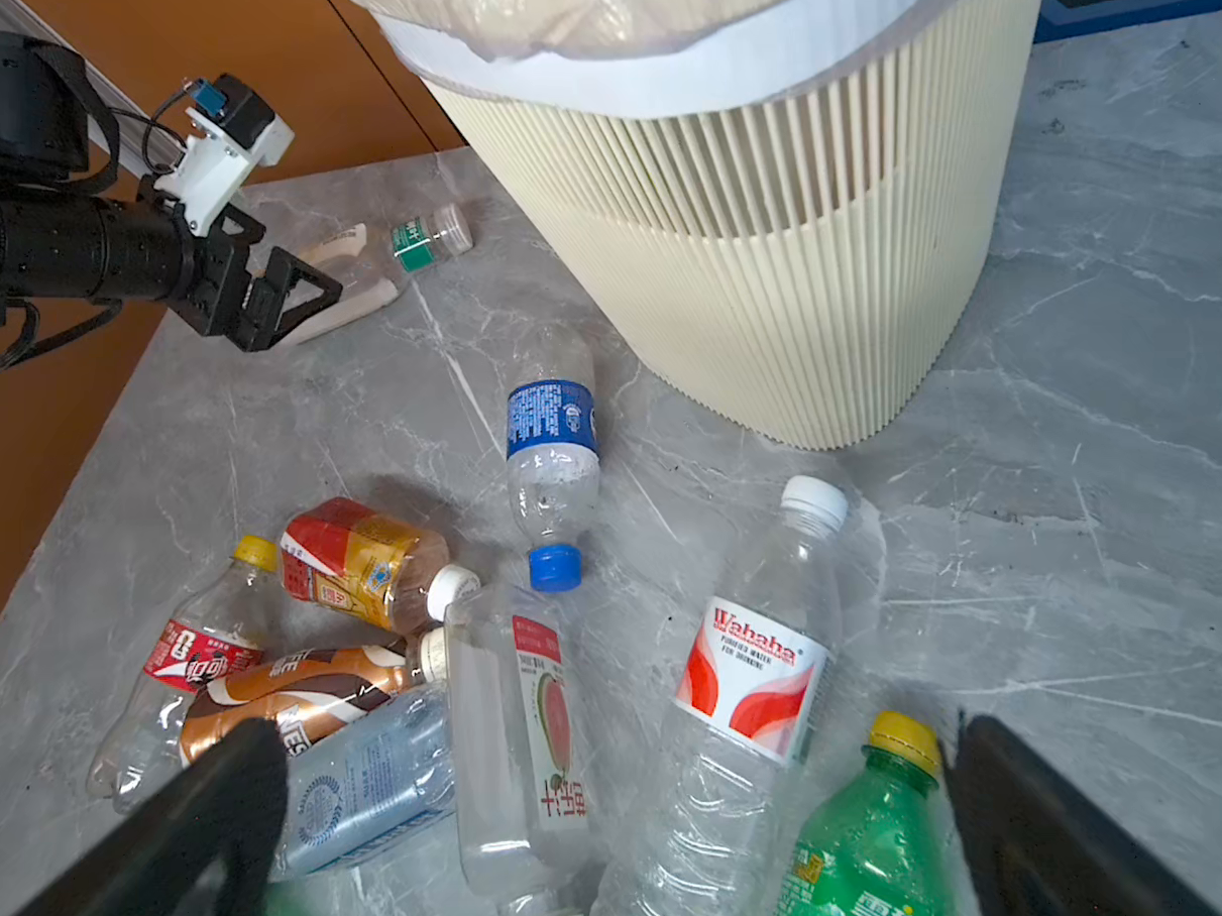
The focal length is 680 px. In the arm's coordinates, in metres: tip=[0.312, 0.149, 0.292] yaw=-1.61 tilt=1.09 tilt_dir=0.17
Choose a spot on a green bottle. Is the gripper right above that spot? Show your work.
Green bottle: pixel (863, 868)
Spot straight below the gripper: (829, 809)
Offset right in the picture: about 0.010 m
Offset up in the picture: about -0.019 m
Picture right, in the arm's axes = (cos(yaw), sin(yaw)) = (cos(-1.61), sin(-1.61)) = (-0.039, -0.999)
Picture up, in the arm's axes = (-sin(yaw), cos(yaw)) = (0.999, -0.039)
Move = offset right * picture right + offset up * picture up = 0.010 * (-0.039, -0.999) + (-0.019) * (0.999, -0.039) = (-0.019, -0.009) m
Goal = tip + move = (0.312, 0.149) + (-0.019, -0.009) = (0.293, 0.140) m
Distance to move = sqrt((-0.019)^2 + (-0.009)^2) = 0.021 m
Lined up (within 0.02 m)? 0.021 >= 0.02, so no
